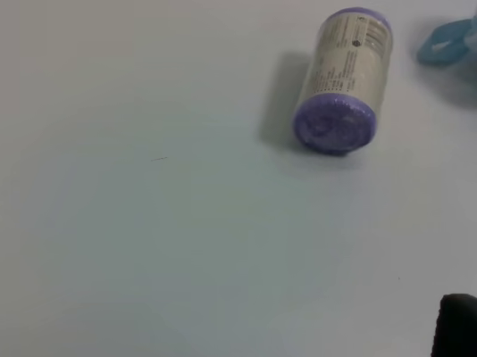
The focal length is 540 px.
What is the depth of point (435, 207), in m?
0.426
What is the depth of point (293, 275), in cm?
39.8
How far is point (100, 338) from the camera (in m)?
0.375
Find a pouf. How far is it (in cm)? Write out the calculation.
Location: (450, 40)
Endpoints: (444, 25), (452, 63)
Span in the image = sqrt((452 - 444)^2 + (63 - 25)^2) = 39 px
Physical span ≈ 3.5 cm
Depth = focal length * physical span / span in the image = 540 * 3.5 / 39 = 48.5 cm
